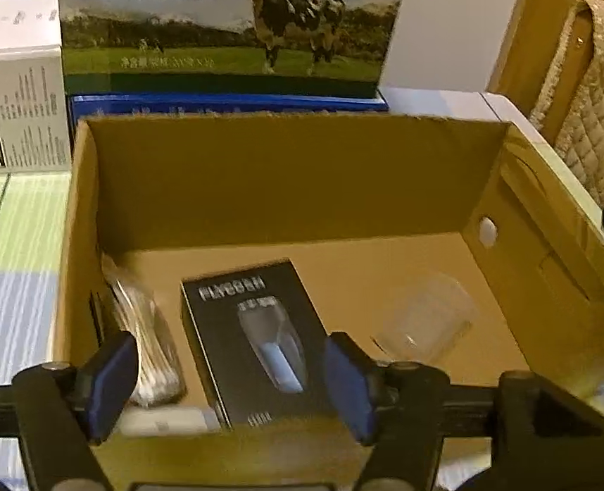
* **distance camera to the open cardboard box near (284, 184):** 39.0cm
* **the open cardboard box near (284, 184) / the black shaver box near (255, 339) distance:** 12.5cm
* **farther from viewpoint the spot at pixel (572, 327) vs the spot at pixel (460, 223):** the spot at pixel (460, 223)
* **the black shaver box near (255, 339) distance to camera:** 32.2cm
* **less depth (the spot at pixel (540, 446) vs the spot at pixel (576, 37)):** the spot at pixel (540, 446)
